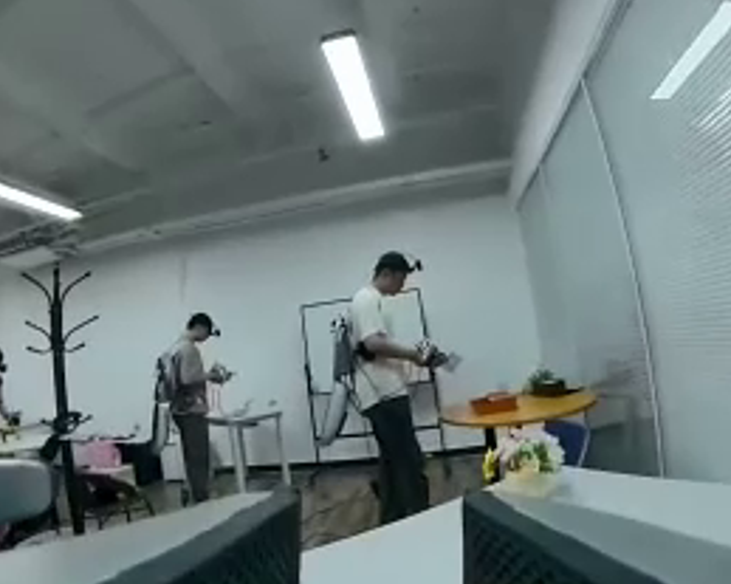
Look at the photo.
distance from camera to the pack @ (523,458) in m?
Approximately 1.06 metres

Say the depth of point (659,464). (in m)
Approximately 1.69 metres

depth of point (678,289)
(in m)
Approximately 1.40 metres

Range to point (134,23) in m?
Approximately 2.78 metres

